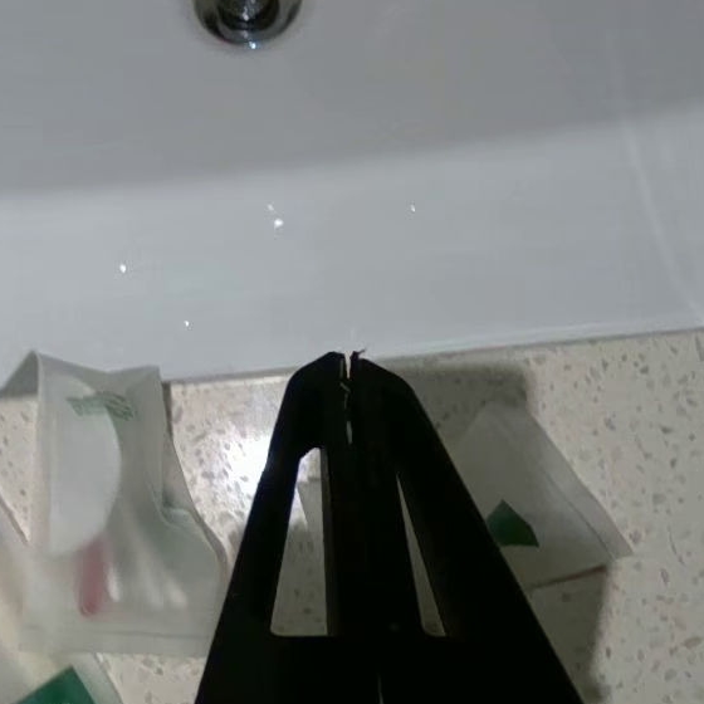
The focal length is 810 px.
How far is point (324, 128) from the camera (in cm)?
43.2
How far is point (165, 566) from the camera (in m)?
0.259
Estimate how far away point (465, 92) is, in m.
0.426
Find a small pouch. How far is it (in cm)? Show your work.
Location: (101, 511)
Edges: (127, 654), (133, 369)
Size in pixels = sqrt((133 - 127)^2 + (654 - 369)^2) = 285 px
Physical size ≈ 9.4 cm
Distance from the camera = focal length * physical size / size in pixels = 810 * 9.4 / 285 = 26.7 cm
